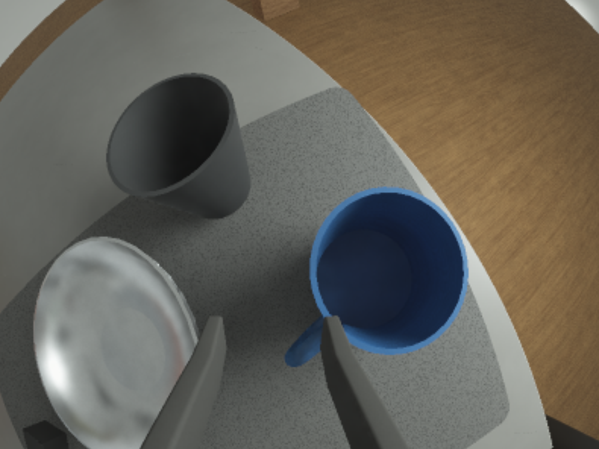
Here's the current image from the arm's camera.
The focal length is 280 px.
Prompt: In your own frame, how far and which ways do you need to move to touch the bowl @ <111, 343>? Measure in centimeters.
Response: 16.2 cm left, 9.6 cm down and 8.3 cm forward

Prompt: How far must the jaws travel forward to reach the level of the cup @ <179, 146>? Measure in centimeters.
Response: 14.0 cm

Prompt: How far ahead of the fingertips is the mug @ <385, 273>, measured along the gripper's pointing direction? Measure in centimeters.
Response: 8.9 cm

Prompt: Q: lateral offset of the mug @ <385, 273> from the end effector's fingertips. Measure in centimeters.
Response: 8.8 cm right

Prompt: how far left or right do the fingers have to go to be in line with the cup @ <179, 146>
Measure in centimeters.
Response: 7.7 cm left

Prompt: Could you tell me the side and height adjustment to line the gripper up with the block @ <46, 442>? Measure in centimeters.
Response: 27.9 cm left and 19.7 cm down

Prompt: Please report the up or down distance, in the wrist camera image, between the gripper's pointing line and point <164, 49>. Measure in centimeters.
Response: 20.9 cm up

